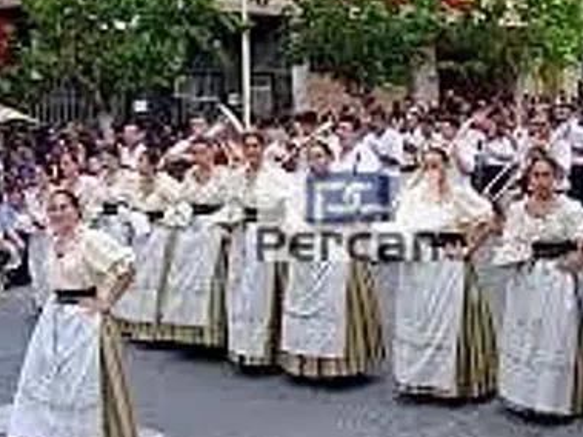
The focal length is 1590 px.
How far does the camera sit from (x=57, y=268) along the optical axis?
27.6 ft

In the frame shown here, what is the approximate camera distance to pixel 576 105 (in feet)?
87.3

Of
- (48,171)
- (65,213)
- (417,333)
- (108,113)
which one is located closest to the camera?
(65,213)

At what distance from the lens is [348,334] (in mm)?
10495

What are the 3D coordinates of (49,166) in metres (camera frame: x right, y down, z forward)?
(-2.49, -0.53, 16.37)

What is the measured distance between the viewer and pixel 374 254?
1123 centimetres

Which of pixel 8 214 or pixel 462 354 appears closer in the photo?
pixel 462 354

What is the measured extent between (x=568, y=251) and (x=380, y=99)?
82.1ft

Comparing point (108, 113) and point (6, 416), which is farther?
point (108, 113)

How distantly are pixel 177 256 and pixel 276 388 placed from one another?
1751 mm

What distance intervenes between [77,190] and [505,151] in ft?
28.4

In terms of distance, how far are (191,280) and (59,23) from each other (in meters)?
10.7

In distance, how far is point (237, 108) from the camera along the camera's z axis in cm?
2918

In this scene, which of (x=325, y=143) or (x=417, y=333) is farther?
(x=325, y=143)

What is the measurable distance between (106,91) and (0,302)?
762cm

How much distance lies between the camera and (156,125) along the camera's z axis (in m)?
24.9

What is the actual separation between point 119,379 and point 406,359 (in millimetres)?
2287

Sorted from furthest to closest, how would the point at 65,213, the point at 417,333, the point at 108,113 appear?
the point at 108,113
the point at 417,333
the point at 65,213

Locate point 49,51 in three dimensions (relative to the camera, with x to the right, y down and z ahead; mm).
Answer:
(-3367, -2327, 22104)

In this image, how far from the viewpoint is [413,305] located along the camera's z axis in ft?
32.9

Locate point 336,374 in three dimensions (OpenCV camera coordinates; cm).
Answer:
(29, 103, 1050)

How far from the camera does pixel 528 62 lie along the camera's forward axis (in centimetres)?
3623

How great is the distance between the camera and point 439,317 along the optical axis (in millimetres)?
9851
